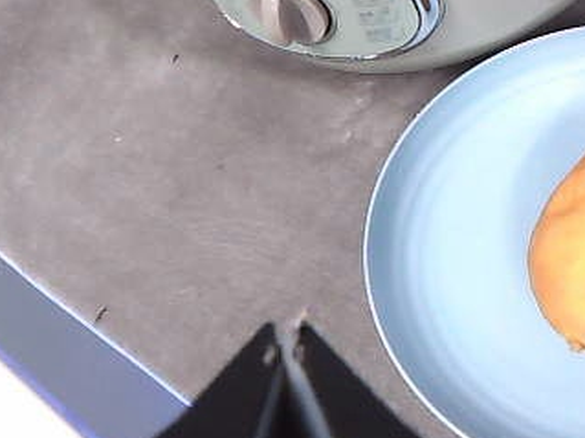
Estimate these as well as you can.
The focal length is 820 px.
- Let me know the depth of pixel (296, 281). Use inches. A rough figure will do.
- It's roughly 16in from the lens.
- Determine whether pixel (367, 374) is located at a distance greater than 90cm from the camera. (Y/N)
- N
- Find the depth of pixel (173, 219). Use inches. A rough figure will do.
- I'd estimate 18in.
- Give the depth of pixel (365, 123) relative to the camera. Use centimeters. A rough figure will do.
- Pixel (365, 123) sits about 42cm away.
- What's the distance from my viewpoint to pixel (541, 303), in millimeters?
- I'd estimate 320mm.
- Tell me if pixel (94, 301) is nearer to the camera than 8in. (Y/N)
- N
